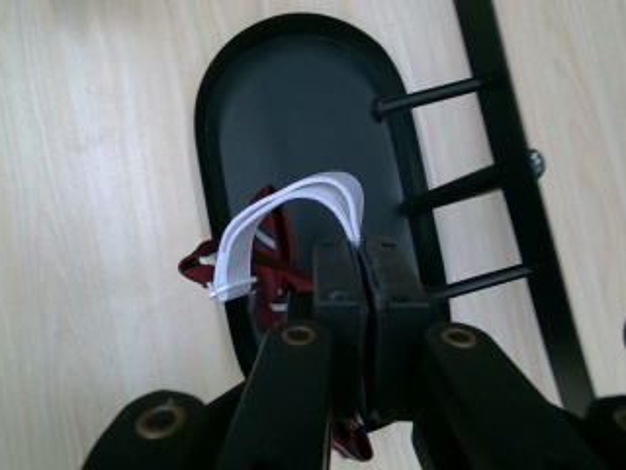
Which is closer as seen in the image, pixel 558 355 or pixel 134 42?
pixel 558 355

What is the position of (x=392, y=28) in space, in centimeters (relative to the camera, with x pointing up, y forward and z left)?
(16.3, 33.4, -6.2)

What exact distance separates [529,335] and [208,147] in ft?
0.948

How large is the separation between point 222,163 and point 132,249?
93 millimetres

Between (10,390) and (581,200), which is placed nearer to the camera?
(10,390)

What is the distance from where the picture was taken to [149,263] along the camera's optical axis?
318mm

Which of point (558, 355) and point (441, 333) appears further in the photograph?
point (558, 355)

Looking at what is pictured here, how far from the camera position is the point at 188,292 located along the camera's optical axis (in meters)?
0.319

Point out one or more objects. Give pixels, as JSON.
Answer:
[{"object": "white strap", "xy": [235, 251]}]

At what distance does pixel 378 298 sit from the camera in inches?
3.12

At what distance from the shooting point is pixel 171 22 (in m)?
0.325

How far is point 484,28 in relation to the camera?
0.457ft

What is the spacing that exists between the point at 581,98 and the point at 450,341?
361 millimetres

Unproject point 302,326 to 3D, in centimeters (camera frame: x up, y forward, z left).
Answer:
(-1.6, 7.4, 0.2)

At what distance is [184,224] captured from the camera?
1.052 feet

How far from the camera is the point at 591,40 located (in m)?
0.347

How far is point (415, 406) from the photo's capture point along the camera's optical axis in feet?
0.256

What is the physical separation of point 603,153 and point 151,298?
37.5 centimetres
